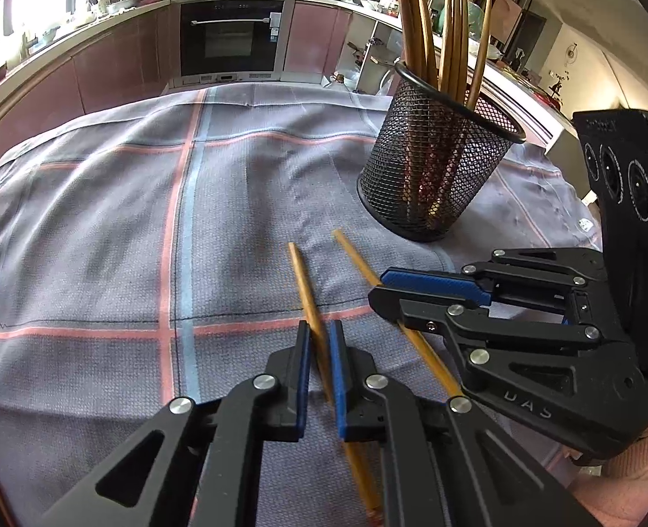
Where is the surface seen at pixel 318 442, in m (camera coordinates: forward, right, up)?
(0.104, -0.002, -0.080)

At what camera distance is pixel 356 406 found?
0.07m

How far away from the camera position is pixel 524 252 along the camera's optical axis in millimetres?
129

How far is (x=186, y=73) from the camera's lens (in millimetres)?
1578

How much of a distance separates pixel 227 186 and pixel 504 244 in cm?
23.0

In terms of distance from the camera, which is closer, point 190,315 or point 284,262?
point 190,315

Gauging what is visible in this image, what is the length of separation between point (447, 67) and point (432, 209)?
107 millimetres

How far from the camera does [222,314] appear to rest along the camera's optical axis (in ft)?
0.41

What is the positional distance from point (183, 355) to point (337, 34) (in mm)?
2315

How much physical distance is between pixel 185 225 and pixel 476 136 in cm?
16.8

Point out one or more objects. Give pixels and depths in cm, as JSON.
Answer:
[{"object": "checked grey tablecloth", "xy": [94, 221], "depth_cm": 13.0}]

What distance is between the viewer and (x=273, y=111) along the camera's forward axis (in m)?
0.23

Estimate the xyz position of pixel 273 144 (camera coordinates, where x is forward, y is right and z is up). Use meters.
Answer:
(0.199, -0.040, 0.094)

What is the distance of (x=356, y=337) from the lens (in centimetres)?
13.5

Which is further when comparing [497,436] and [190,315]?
[190,315]

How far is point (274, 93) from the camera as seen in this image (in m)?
0.25

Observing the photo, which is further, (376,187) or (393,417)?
(376,187)

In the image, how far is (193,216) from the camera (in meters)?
0.15
